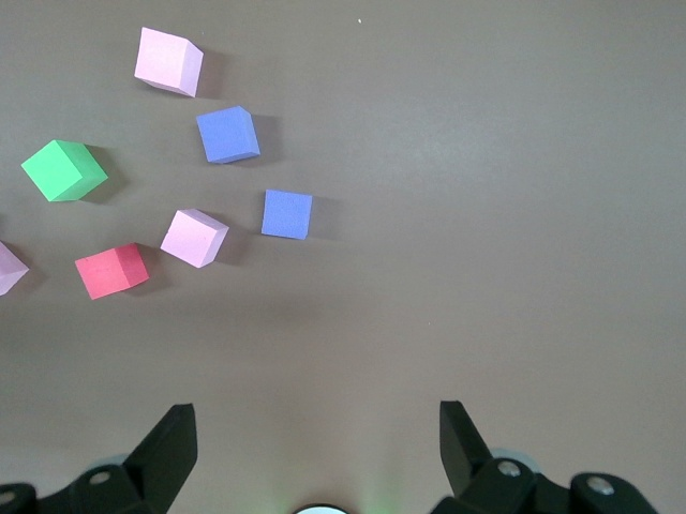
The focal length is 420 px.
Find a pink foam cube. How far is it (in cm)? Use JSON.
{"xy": [13, 268], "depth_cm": 61.7}
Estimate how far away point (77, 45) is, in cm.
58.3
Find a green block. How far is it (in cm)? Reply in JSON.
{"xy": [62, 170], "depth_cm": 55.3}
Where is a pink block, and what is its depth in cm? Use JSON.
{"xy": [169, 61], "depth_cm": 53.0}
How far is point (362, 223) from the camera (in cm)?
62.4
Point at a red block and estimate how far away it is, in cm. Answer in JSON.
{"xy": [115, 270], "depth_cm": 57.9}
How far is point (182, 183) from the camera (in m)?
0.62
